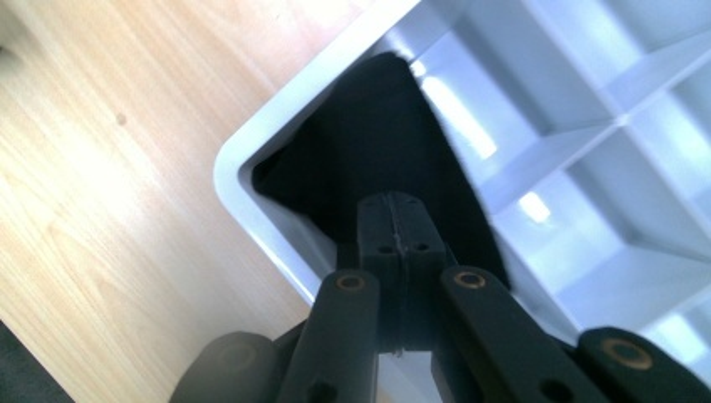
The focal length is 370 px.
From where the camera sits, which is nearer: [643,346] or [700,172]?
[643,346]

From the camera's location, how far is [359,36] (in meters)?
0.109

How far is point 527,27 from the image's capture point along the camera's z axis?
139mm

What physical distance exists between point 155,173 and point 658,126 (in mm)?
269

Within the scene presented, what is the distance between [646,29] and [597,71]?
26 millimetres

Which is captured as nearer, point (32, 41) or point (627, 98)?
point (627, 98)

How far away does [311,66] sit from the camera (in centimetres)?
11.2

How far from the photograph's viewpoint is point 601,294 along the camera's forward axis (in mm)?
175

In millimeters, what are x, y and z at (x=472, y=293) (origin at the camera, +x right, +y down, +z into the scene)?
(21, 17, 67)

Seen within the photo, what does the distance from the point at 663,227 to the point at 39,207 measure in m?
0.332

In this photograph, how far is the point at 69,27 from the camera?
19.9 cm

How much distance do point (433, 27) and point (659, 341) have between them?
20.6 cm

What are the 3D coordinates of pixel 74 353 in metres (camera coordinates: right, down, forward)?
(-0.179, 0.098, 0.232)

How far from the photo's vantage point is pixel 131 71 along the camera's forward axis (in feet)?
0.656

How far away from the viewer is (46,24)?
20.0 cm

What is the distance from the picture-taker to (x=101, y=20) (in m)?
0.197
